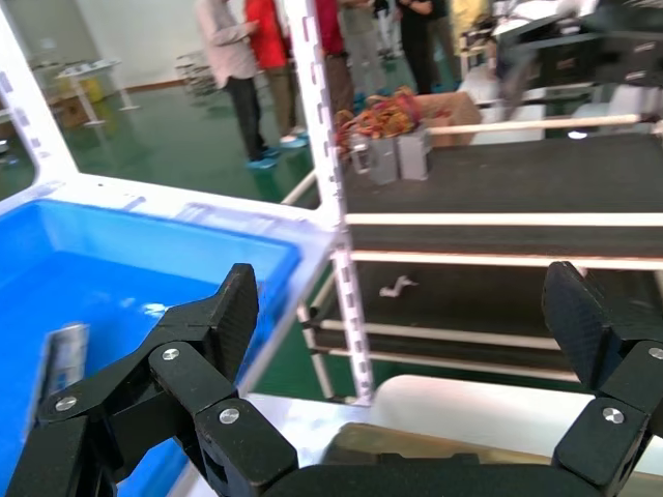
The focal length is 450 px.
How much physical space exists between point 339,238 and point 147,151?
4.614 meters

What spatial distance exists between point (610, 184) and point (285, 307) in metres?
1.061

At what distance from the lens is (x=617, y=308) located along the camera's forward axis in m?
0.116

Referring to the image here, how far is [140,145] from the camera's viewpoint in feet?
16.023

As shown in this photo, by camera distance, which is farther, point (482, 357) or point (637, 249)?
point (482, 357)

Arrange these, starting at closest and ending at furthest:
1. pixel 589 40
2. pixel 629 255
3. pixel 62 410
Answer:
1. pixel 62 410
2. pixel 589 40
3. pixel 629 255

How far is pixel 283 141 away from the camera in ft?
15.192

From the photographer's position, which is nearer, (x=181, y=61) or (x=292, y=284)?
(x=292, y=284)

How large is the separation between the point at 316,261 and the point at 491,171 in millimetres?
1027

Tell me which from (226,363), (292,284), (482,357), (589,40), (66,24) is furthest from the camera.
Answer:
(66,24)

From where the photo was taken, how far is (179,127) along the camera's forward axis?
526.4 cm

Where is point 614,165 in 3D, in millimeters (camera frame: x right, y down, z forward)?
(827, -244, 1240)

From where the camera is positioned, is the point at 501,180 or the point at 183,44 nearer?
the point at 501,180

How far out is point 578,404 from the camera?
629mm

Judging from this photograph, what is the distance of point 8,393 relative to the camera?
0.426 metres

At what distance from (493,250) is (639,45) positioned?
2.789 feet

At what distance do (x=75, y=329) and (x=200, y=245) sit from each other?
0.480ft

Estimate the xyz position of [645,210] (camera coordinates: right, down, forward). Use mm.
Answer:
(726, -88, 973)

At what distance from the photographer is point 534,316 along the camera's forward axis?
4.405ft

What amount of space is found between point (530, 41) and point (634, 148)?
4.598 ft

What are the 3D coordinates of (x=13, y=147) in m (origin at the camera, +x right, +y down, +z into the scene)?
(-3.539, -1.131, 5.381)

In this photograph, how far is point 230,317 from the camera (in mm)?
132

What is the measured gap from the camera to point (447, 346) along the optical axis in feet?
4.330
